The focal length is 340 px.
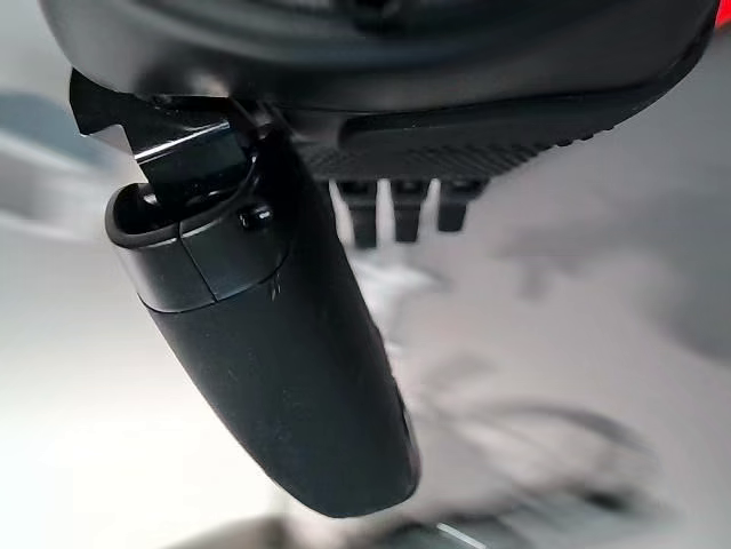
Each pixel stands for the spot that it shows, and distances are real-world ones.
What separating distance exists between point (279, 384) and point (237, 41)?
0.062 meters

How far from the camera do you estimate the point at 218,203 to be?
59 mm

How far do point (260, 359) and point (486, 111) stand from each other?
62 millimetres

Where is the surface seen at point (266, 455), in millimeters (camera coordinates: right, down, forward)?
(-25, 43, 88)

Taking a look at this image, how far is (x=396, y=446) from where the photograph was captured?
14.1 cm

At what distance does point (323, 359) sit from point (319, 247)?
0.025 metres

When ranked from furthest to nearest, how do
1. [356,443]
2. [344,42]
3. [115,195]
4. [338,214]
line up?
[338,214]
[356,443]
[115,195]
[344,42]

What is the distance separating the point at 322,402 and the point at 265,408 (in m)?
0.013

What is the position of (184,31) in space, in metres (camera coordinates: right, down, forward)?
(-0.021, -0.030, 0.041)

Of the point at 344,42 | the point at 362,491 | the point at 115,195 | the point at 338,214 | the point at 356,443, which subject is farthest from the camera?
the point at 338,214

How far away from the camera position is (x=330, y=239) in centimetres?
7.2

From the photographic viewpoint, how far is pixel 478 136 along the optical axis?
0.061 metres

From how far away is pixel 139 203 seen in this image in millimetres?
63

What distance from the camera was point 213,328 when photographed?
2.66 inches

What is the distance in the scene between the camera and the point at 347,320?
0.077 m

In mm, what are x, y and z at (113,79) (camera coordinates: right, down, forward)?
(-35, -29, 48)

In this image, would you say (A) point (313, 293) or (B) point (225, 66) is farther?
(A) point (313, 293)

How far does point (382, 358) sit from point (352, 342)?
0.016m

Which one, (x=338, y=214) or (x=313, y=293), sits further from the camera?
(x=338, y=214)

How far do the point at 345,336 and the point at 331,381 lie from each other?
11 millimetres

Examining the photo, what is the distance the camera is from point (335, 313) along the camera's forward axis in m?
0.074

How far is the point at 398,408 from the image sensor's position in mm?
102
